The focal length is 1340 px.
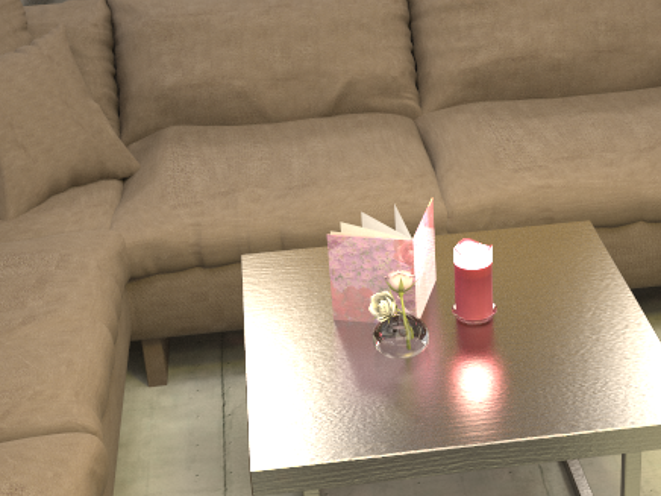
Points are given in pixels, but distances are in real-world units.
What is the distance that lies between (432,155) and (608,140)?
1.26ft

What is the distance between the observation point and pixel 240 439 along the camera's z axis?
8.76 ft

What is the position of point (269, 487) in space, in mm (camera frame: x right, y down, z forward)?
(-85, 336, 1907)

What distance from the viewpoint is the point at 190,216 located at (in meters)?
2.70

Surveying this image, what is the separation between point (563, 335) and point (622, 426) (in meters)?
0.26

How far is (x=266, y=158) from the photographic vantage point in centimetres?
292

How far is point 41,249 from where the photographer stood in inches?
101

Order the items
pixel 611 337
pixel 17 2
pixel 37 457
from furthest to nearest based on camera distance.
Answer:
pixel 17 2, pixel 611 337, pixel 37 457

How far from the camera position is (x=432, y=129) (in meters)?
3.01

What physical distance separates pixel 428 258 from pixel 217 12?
1046 millimetres

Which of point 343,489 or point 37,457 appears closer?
point 37,457

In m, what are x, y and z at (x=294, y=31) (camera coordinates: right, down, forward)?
(-0.08, -0.49, 3.03)

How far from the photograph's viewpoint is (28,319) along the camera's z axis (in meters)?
2.34

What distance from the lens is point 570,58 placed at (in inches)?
120

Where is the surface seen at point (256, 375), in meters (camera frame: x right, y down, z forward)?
(-0.11, 0.20, 2.11)

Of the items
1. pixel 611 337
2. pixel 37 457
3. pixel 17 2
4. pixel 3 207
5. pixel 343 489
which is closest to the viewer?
pixel 37 457

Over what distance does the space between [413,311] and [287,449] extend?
0.38 meters

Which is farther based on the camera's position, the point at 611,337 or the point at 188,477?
the point at 188,477

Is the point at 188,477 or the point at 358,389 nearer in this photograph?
the point at 358,389

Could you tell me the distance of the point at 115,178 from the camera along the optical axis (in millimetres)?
2909

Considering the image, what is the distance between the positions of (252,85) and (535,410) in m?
1.30

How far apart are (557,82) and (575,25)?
0.45 ft

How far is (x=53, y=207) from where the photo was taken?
2.74 metres
